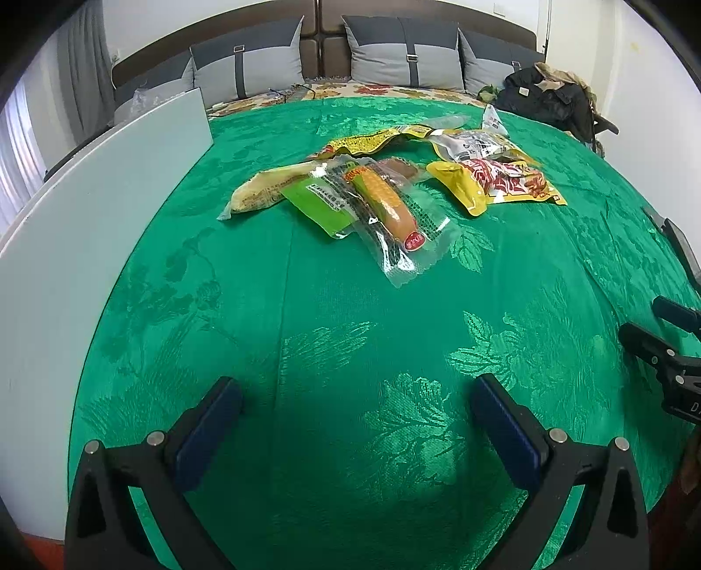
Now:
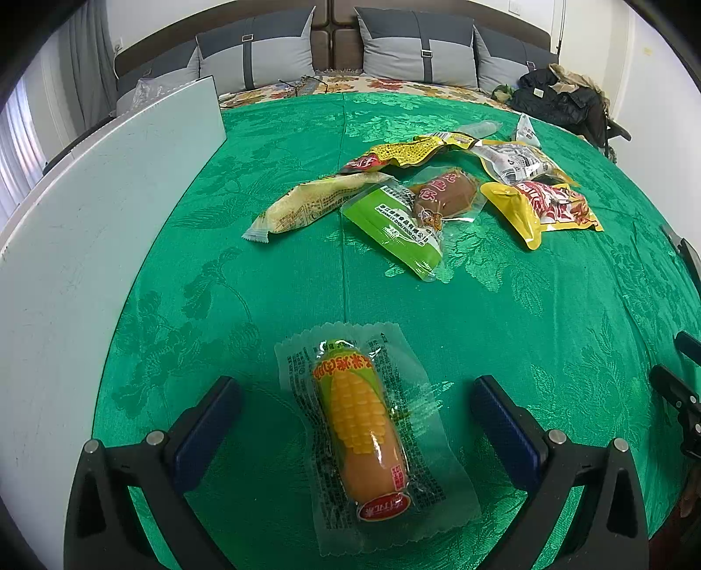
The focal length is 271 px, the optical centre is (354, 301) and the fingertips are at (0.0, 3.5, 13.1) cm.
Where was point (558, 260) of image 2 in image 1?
[505, 226]
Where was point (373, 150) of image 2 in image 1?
[330, 143]
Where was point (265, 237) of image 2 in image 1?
[229, 215]
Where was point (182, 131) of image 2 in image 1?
[172, 138]
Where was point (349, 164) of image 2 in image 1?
[309, 156]
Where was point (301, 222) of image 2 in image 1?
[262, 203]
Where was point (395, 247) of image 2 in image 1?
[318, 216]
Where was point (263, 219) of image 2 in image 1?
[231, 202]
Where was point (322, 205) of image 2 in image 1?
[280, 189]
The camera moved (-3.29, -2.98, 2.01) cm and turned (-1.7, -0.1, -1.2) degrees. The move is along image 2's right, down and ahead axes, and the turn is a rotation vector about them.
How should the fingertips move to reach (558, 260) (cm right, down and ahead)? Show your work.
Match in image 1: (505, 226)
Lens distortion: too large to triangulate
Estimated depth ~ 15.7 cm
Right of the camera ~ 15.1 cm
Down from the camera ~ -3.0 cm
From the fingertips = (right, down, depth) - fingertips = (15.1, -3.0, 15.7) - (0.0, 3.5, 13.1) = (15.1, -6.5, 2.6) cm
Is that point where the fingertips would close? no
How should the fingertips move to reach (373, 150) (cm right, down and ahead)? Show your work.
Match in image 1: (330, 143)
Lens distortion: too large to triangulate
Estimated depth ~ 18.6 cm
Right of the camera ~ 1.5 cm
Down from the camera ~ -11.6 cm
From the fingertips = (right, down, depth) - fingertips = (1.5, -11.6, 18.6) - (0.0, 3.5, 13.1) = (1.5, -15.1, 5.5) cm
Is that point where the fingertips would close? no
